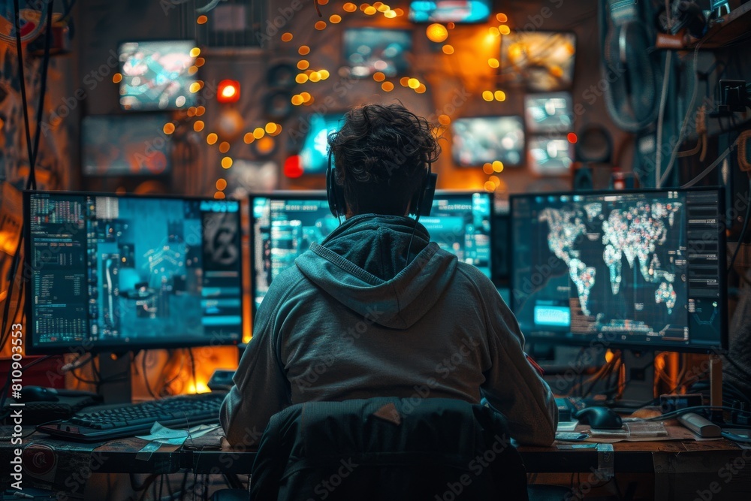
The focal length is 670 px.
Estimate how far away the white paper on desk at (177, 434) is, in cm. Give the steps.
Opposite edges: (136, 437), (218, 424)
Physical size ≈ 18.6 cm
Apparent size = √((218 - 136)² + (437 - 424)²) = 83 px
Distance from the camera = focal length × physical size / apparent size = 670 × 18.6 / 83 = 150.1 cm
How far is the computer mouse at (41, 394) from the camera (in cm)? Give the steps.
Opposite edges: (20, 394), (57, 393)
Physical size ≈ 9.7 cm
Apparent size = √((57 - 20)² + (394 - 393)²) = 37 px
Distance from the camera = focal length × physical size / apparent size = 670 × 9.7 / 37 = 175.6 cm
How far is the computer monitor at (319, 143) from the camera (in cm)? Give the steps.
Opposite edges: (328, 113), (311, 173)
Physical size ≈ 32.5 cm
Apparent size = √((328 - 311)² + (173 - 113)²) = 62 px
Distance from the camera = focal length × physical size / apparent size = 670 × 32.5 / 62 = 351.2 cm
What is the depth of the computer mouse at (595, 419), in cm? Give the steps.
Opposite edges: (574, 416), (621, 418)
Physical size ≈ 10.6 cm
Apparent size = √((621 - 574)² + (418 - 416)²) = 47 px
Distance from the camera = focal length × physical size / apparent size = 670 × 10.6 / 47 = 151.1 cm
